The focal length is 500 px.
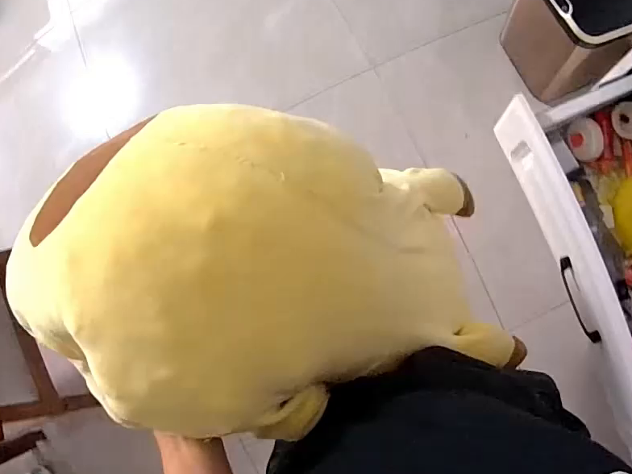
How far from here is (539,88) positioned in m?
1.17

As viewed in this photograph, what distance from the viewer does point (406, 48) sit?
4.219ft

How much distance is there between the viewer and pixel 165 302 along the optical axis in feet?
1.02

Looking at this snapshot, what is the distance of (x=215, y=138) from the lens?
1.215 ft

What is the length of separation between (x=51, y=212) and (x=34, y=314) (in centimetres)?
8.5

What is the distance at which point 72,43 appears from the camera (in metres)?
1.58

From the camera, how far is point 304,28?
4.358ft

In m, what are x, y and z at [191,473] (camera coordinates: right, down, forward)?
(-0.102, 0.187, 0.358)

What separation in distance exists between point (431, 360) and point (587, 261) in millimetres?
209

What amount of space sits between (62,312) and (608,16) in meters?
1.05

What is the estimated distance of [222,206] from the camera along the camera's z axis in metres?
0.33

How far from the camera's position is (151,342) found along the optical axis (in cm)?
31.1

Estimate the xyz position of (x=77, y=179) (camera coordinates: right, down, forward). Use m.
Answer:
(-0.199, -0.051, 0.380)

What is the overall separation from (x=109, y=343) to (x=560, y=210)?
471mm

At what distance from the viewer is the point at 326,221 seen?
0.38m

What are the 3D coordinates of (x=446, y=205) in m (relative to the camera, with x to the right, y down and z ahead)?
(0.187, -0.047, 0.698)
